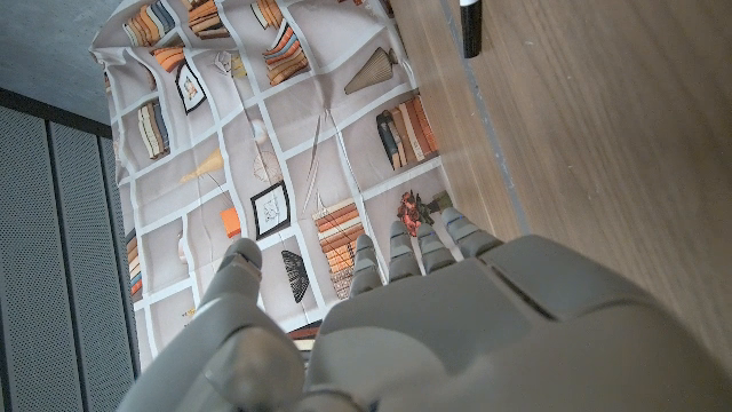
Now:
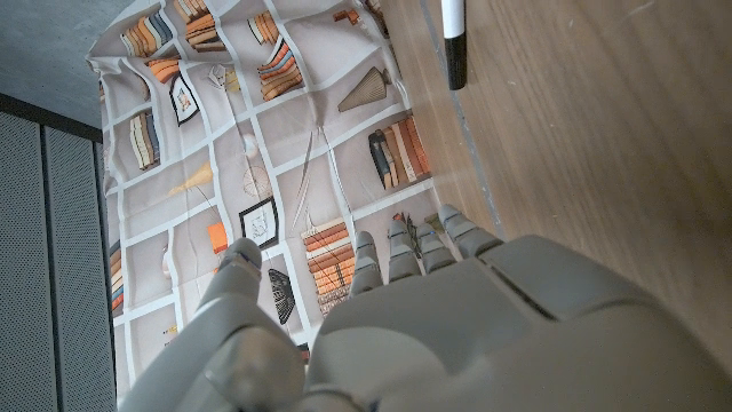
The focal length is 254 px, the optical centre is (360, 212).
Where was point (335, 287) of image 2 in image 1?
[348, 266]
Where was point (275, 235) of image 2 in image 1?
[286, 217]
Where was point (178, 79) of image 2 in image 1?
[184, 67]
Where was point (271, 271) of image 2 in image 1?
[285, 253]
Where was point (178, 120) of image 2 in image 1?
[186, 109]
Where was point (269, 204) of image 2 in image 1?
[280, 188]
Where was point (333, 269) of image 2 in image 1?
[345, 248]
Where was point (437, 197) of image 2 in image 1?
[445, 174]
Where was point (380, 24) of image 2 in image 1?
[384, 3]
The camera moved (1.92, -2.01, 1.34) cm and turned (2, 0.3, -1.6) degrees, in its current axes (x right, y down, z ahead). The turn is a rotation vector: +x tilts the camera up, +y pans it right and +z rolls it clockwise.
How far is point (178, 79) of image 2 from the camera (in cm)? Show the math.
In image 1: (184, 67)
Lens distortion: small, but non-square pixels can throw off triangulation
Depth by eye ~ 68.7 cm
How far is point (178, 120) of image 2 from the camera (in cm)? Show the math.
In image 1: (186, 109)
Lens distortion: small, but non-square pixels can throw off triangulation
Depth by eye ~ 70.6 cm
